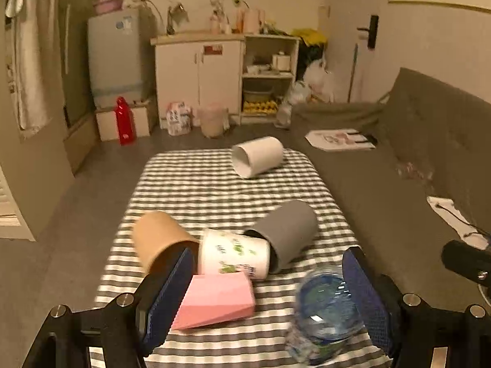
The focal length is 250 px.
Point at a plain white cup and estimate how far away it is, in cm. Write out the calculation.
Position in the image: (258, 156)
Edges: (231, 165), (284, 149)
Span in the image = sqrt((284 - 231)^2 + (165 - 149)^2) = 55 px
True span ≈ 12.1 cm
Distance from the camera = focal length * true span / span in the image = 250 * 12.1 / 55 = 55.0 cm
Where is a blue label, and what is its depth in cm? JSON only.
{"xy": [326, 317], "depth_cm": 18.1}
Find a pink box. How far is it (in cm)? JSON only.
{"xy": [217, 299], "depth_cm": 24.2}
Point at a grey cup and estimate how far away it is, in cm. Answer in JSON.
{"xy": [287, 232], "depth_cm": 32.0}
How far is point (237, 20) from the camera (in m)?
1.872
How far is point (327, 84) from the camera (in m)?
2.047
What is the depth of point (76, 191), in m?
1.219
